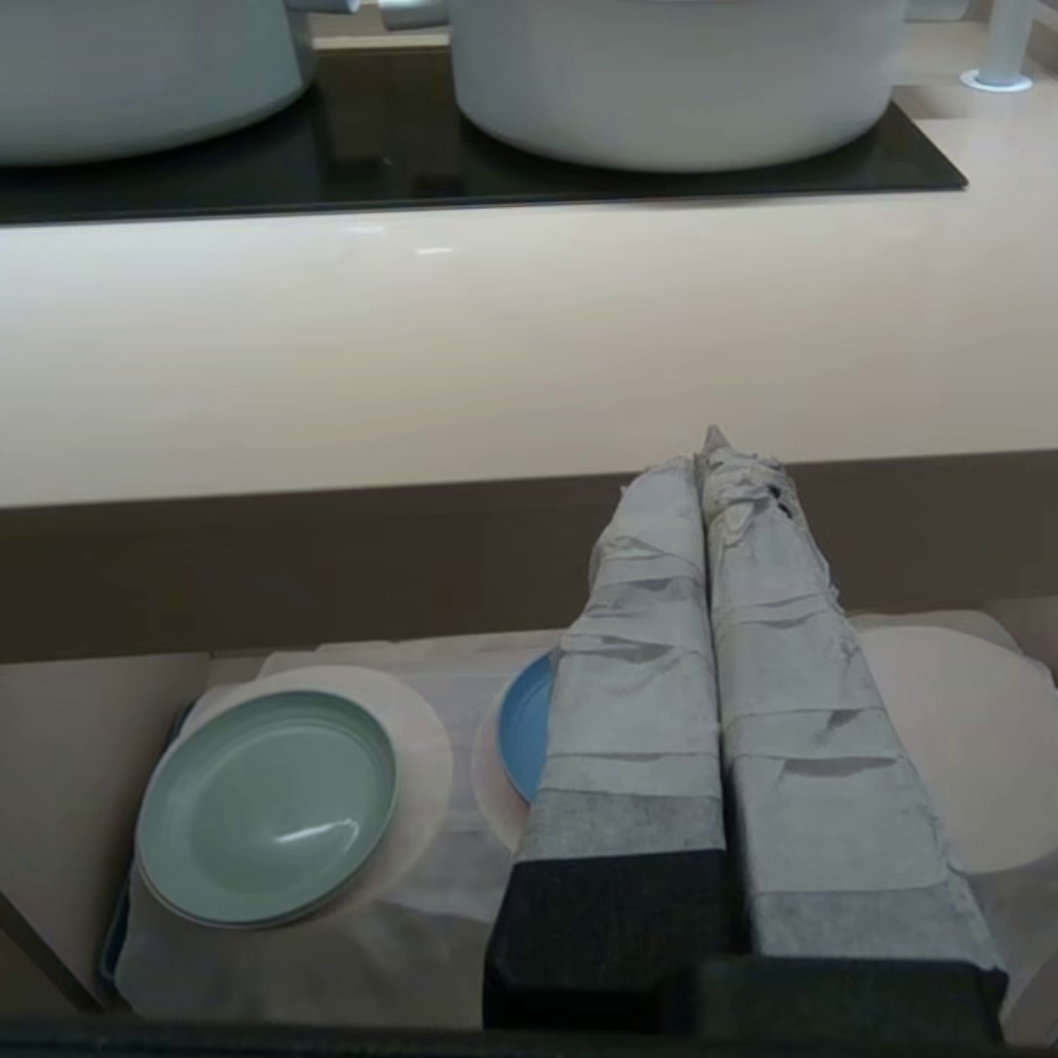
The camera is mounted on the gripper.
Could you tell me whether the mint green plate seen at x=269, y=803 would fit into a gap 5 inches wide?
no

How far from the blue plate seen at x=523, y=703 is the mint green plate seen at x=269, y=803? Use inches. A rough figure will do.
8 inches

